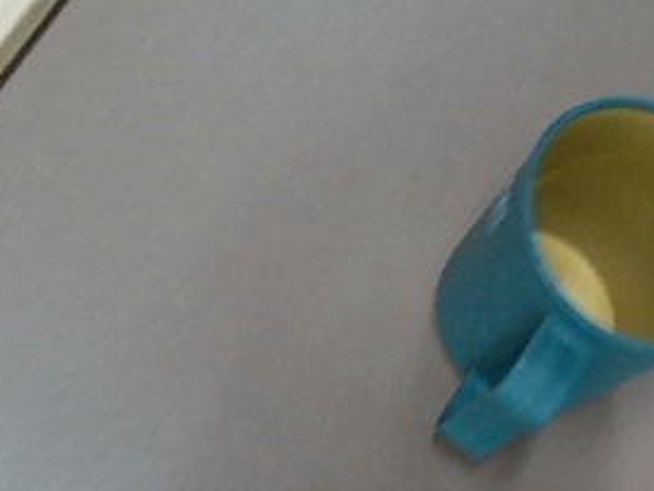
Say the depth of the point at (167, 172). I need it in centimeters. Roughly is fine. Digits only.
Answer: 35
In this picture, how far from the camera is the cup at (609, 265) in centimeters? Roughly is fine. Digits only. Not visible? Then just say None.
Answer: 34
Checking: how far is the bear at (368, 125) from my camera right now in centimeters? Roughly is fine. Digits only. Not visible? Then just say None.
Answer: None
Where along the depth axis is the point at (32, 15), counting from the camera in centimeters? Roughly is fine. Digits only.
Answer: 34
